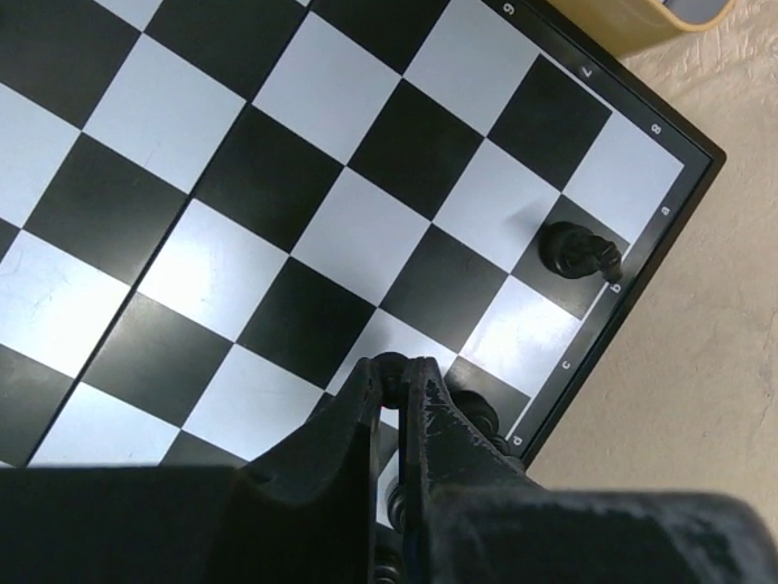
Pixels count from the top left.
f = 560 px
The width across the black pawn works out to 1.7 centimetres.
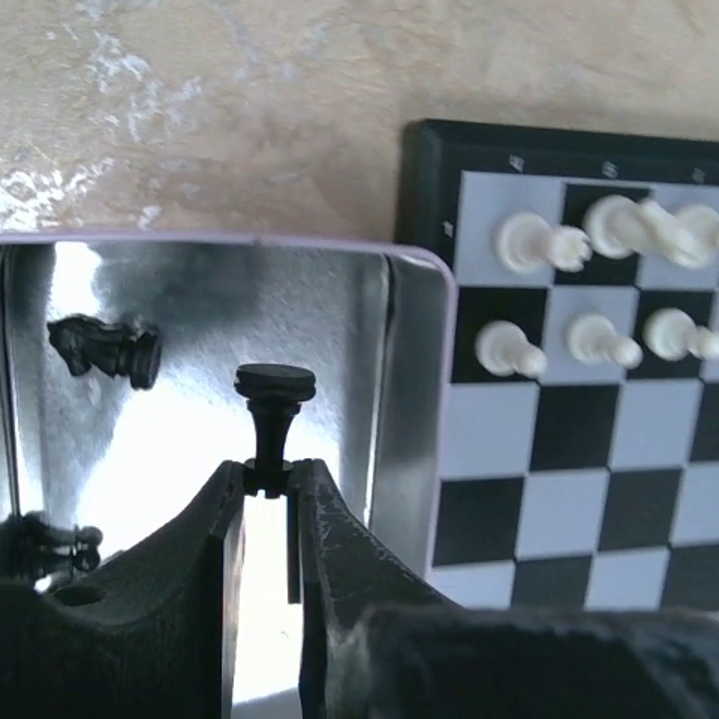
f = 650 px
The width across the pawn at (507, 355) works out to 1.5 centimetres.
